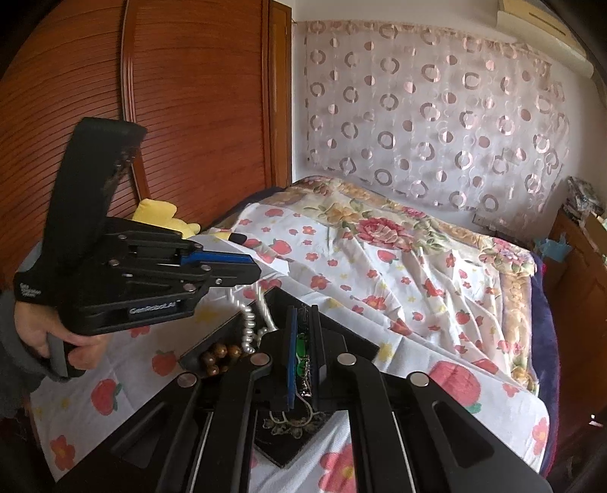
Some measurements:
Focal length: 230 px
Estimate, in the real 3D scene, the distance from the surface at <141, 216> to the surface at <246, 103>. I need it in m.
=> Estimated: 0.745 meters.
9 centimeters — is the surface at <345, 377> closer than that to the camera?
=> Yes
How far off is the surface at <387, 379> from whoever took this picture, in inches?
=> 2.8 inches.
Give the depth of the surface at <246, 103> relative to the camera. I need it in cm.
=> Approximately 91.5 centimeters.
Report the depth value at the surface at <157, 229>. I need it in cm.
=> Roughly 16.7 centimeters from the viewpoint.
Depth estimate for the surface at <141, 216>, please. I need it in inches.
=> Roughly 21.1 inches from the viewpoint.
